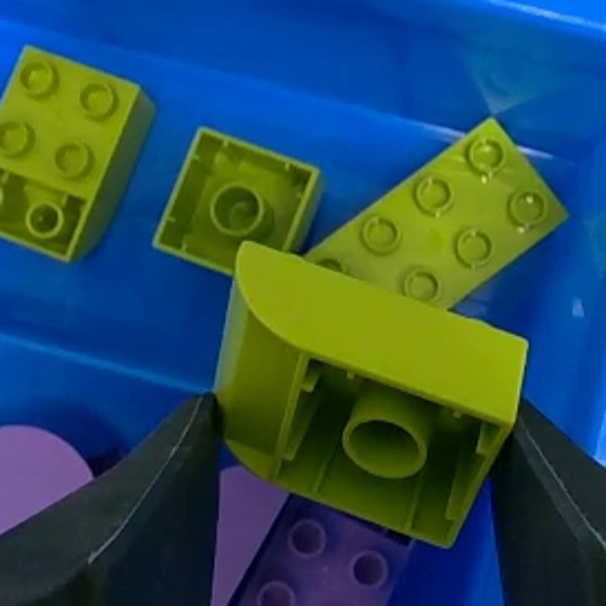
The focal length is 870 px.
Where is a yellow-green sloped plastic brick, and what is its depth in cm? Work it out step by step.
Position in the image: (370, 401)
Opposite edges: (223, 350), (498, 447)
Size in the image = sqrt((498 - 223)**2 + (447 - 350)**2) = 292 px
Real size ~ 4.6 cm
Distance from the camera = focal length * real size / size in the image = 870 * 4.6 / 292 = 13.7 cm
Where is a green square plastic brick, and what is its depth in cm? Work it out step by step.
Position in the image: (51, 171)
Opposite edges: (22, 244), (91, 69)
Size in the image = sqrt((91 - 22)**2 + (244 - 69)**2) = 188 px
Real size ~ 4.6 cm
Distance from the camera = focal length * real size / size in the image = 870 * 4.6 / 188 = 21.3 cm
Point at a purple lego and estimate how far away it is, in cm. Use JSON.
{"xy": [1, 474], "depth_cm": 19.5}
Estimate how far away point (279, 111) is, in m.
0.230
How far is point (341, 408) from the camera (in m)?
0.147
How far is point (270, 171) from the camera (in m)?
0.211
